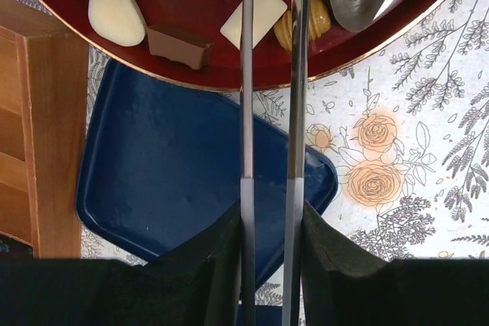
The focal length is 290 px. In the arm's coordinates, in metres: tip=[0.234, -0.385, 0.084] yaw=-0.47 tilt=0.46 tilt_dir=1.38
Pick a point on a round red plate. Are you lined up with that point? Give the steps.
Round red plate: at (342, 47)
Going straight down, the gripper lands at: (287, 149)
Gap right in the picture ≈ 0.033 m
Gap up in the picture ≈ 0.072 m
Picture right, in the arm's axes = (cos(yaw), sin(yaw)) = (cos(-0.47), sin(-0.47)) = (0.892, -0.453)
Picture up, in the arm's axes = (-sin(yaw), cos(yaw)) = (0.453, 0.892)
Move = gap right * picture right + gap up * picture up = 0.033 * (0.892, -0.453) + 0.072 * (0.453, 0.892) = (0.062, 0.049) m
New position = tip + move = (0.234, -0.385) + (0.062, 0.049) = (0.296, -0.336) m
Length of the move = sqrt(0.062^2 + 0.049^2) = 0.079 m
Lined up (within 0.02 m)? 0.079 >= 0.02, so no
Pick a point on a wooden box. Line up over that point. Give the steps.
Wooden box: at (37, 51)
Going straight down, the gripper lands at: (287, 149)
Gap right in the picture ≈ -0.143 m
Gap up in the picture ≈ 0.070 m
Picture right, in the arm's axes = (cos(yaw), sin(yaw)) = (cos(-0.47), sin(-0.47)) = (0.892, -0.453)
Picture up, in the arm's axes = (-sin(yaw), cos(yaw)) = (0.453, 0.892)
Move = gap right * picture right + gap up * picture up = -0.143 * (0.892, -0.453) + 0.070 * (0.453, 0.892) = (-0.096, 0.127) m
New position = tip + move = (0.234, -0.385) + (-0.096, 0.127) = (0.138, -0.258) m
Length of the move = sqrt((-0.096)^2 + 0.127^2) = 0.159 m
Lined up to begin with (within 0.02 m)? 0.159 >= 0.02, so no
